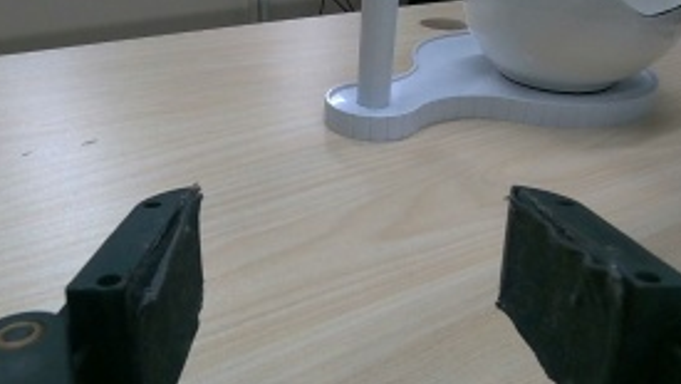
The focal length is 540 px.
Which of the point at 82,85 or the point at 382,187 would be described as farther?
the point at 82,85

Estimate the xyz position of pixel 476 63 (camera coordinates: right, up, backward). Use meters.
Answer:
(0.097, 0.092, -0.390)

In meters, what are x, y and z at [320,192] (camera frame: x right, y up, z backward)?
(-0.010, 0.000, -0.256)

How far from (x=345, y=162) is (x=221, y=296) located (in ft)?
0.377

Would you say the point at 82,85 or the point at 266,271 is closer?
the point at 266,271

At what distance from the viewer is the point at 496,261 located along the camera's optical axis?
217 mm

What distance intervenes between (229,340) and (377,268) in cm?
6.5

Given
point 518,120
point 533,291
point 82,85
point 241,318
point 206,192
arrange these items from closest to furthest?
1. point 533,291
2. point 241,318
3. point 206,192
4. point 518,120
5. point 82,85

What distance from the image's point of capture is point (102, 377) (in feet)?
0.223

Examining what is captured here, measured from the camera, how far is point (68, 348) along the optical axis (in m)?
0.063

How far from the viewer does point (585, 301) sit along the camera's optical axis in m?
0.079

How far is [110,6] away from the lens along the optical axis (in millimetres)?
1357

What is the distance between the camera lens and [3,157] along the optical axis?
0.887 feet

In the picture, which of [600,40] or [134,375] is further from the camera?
[600,40]

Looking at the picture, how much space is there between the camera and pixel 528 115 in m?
0.333

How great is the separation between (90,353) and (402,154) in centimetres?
23.9

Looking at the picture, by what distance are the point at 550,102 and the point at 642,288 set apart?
0.924ft

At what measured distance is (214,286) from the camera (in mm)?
196

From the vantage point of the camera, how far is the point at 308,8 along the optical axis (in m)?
1.663

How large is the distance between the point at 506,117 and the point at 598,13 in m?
0.075

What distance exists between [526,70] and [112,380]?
0.319m

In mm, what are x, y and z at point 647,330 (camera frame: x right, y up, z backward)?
(39, -18, -71)

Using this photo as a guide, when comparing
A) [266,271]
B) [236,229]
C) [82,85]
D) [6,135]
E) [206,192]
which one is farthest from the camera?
[82,85]
